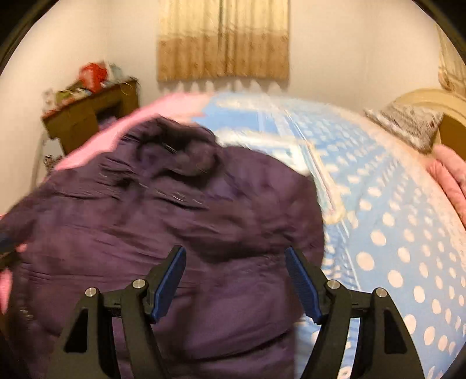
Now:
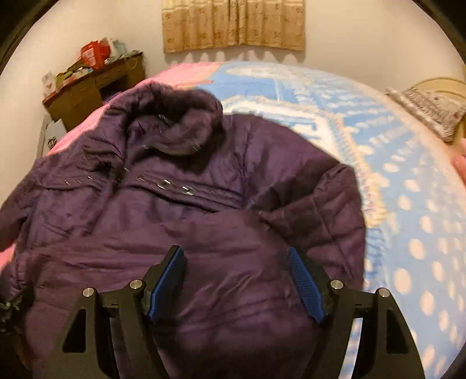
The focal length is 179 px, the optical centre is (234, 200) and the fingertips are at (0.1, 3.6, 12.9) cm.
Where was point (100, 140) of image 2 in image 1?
[117, 161]
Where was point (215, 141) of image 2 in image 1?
[214, 166]
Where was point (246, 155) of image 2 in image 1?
[236, 176]
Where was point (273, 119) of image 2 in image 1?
[256, 148]
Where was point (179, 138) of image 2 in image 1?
[188, 163]
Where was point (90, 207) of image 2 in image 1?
[114, 212]
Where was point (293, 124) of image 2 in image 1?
[272, 151]
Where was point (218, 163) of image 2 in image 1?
[217, 182]
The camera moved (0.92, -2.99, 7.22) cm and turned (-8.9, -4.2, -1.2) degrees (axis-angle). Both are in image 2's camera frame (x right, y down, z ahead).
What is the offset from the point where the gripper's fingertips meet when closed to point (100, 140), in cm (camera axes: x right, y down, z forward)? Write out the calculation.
Match in image 1: (117, 161)
Lens distortion: too large to triangulate
Depth ≈ 21.5 cm
Right of the camera ≈ -21.5 cm
Down from the camera ≈ -9.5 cm
Offset = (right, down, depth) - fingertips = (-21.5, -9.5, 21.5) - (0.1, 3.6, 12.9) = (-21.6, -13.1, 8.6) cm
Would the fingertips close on that exact spot? no
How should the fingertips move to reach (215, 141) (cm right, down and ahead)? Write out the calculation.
Match in image 1: (214, 166)
Lens distortion: too large to triangulate
Depth ≈ 18.1 cm
Right of the camera ≈ -2.0 cm
Down from the camera ≈ -6.2 cm
Offset = (right, down, depth) - fingertips = (-2.0, -6.2, 18.1) - (0.1, 3.6, 12.9) = (-2.1, -9.8, 5.2) cm
Would the fingertips close on that exact spot? no
